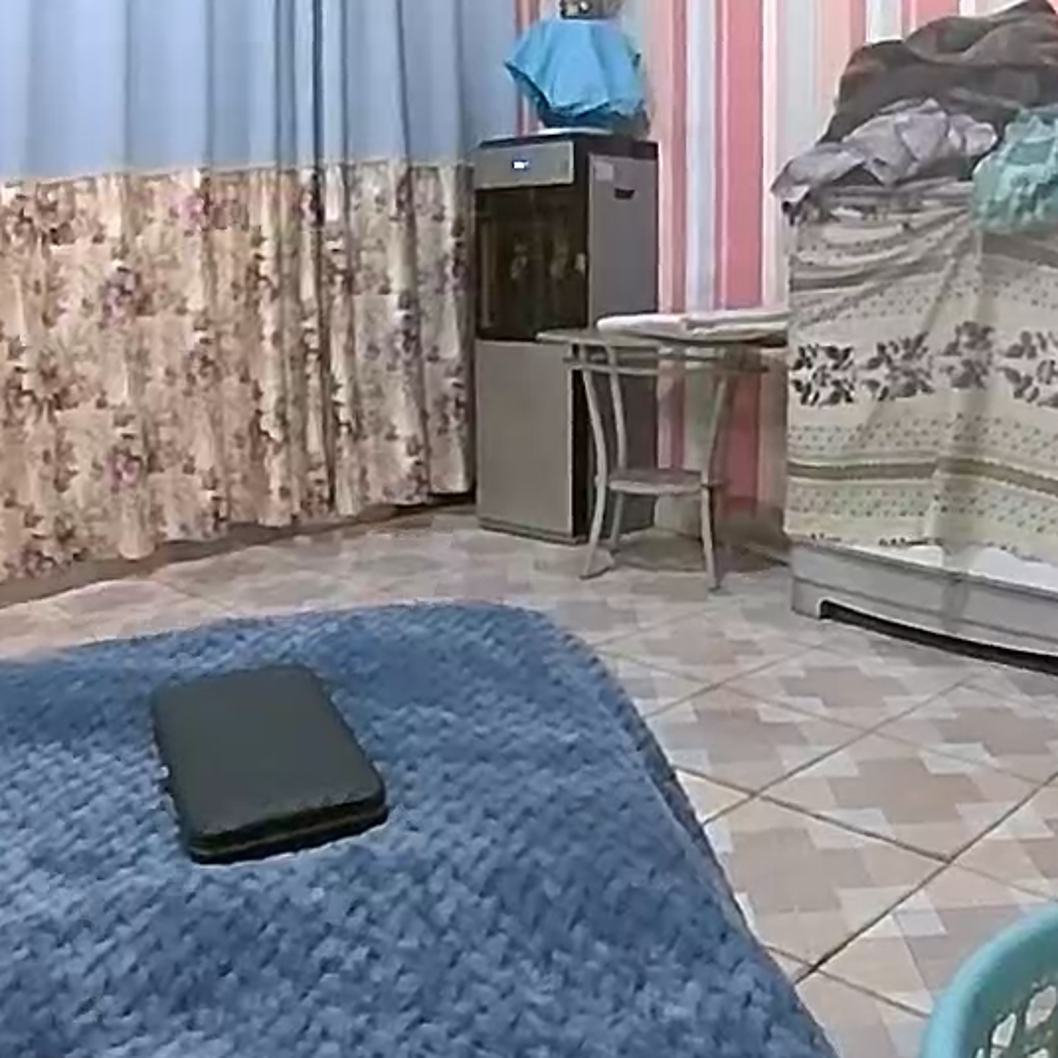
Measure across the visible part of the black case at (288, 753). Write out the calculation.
Real span ~ 8.1 cm
Opposite edges: (164, 779), (355, 739)
Apparent span = sqrt((355 - 164)**2 + (779 - 739)**2) = 195 px
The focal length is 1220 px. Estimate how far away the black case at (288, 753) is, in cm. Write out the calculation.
Distance = focal length * real span / apparent span = 1220 * 8.1 / 195 = 50.7 cm
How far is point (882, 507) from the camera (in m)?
2.211
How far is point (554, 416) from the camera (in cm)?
296.2
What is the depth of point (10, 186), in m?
2.237
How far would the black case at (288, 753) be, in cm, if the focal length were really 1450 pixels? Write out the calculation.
Distance = focal length * real span / apparent span = 1450 * 8.1 / 195 = 60.2 cm
